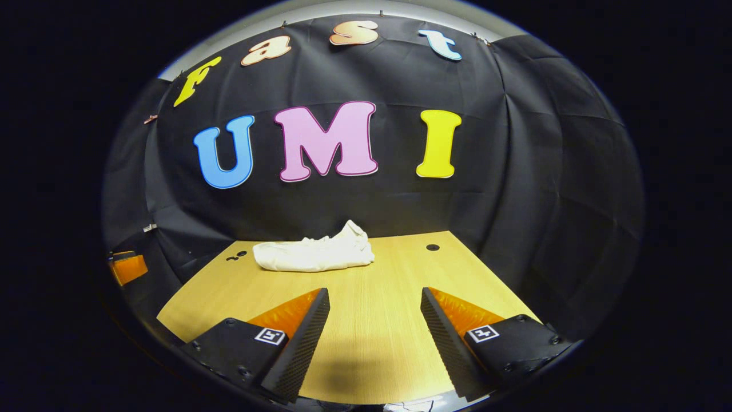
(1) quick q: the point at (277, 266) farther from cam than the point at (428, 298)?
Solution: Yes.
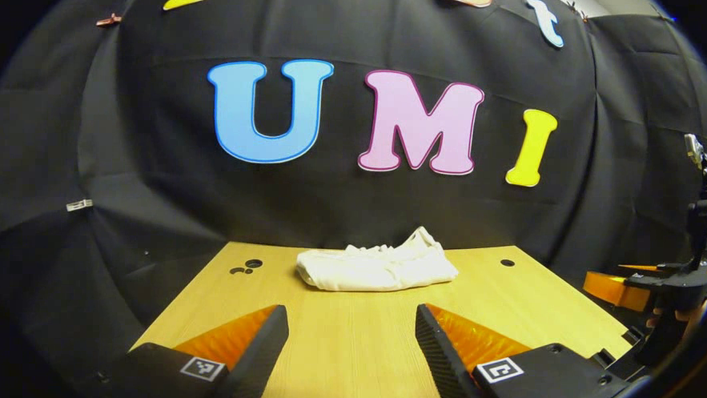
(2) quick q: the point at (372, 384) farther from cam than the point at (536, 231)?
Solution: No.
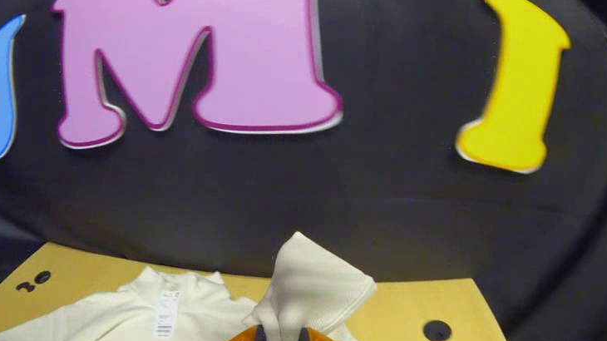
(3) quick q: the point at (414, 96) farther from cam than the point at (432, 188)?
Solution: No.
